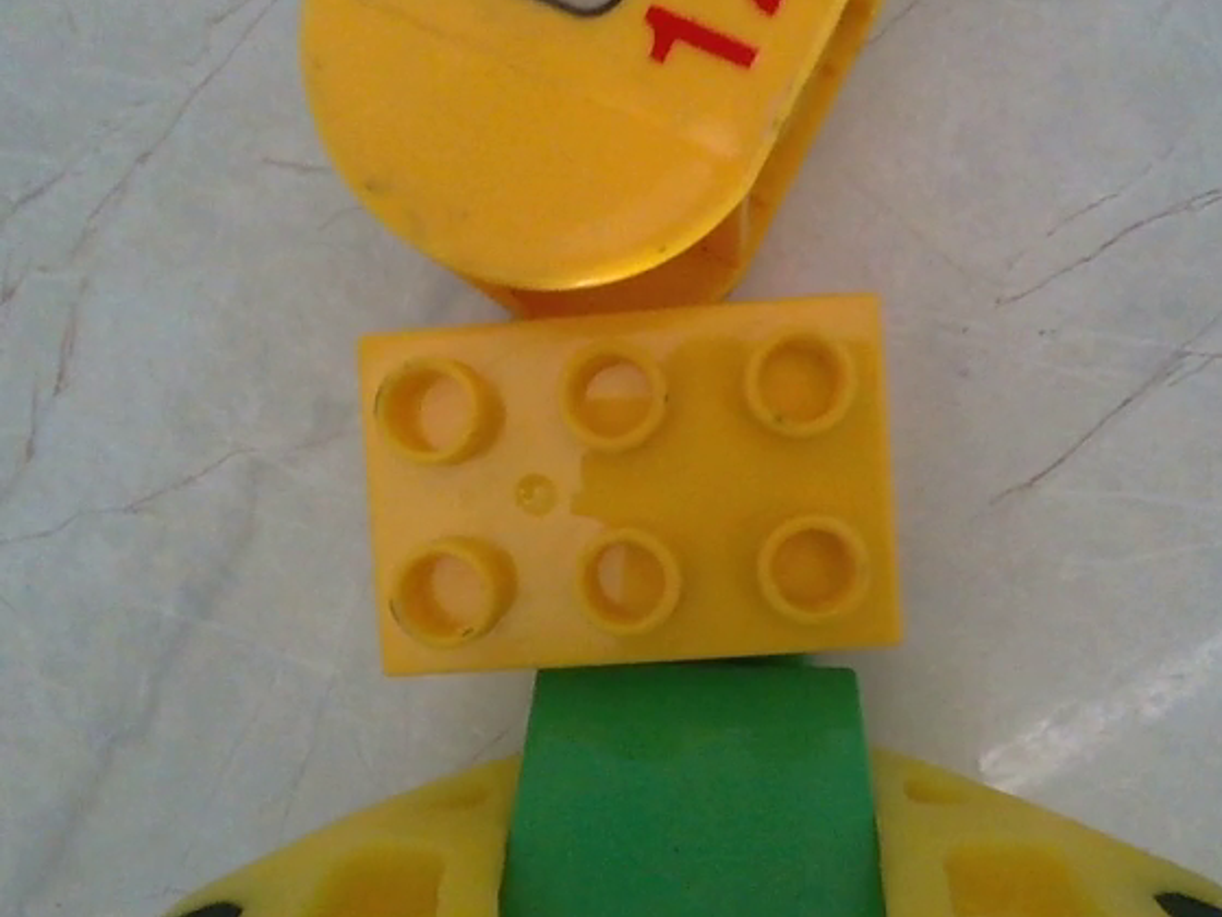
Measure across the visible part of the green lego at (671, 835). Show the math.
Actual size ≈ 3.1 cm
Edge pixels: (509, 835), (876, 835)
Size in the image = 876 - 509 = 367 px
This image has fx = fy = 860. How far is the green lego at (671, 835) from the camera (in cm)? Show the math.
Depth = focal length × actual size / size in the image = 860 × 3.1 / 367 = 7.3 cm
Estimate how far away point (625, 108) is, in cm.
6.3
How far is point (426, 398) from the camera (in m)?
0.077
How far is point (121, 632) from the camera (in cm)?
9.9
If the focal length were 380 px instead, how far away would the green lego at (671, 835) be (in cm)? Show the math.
Depth = focal length × actual size / size in the image = 380 × 3.1 / 367 = 3.2 cm
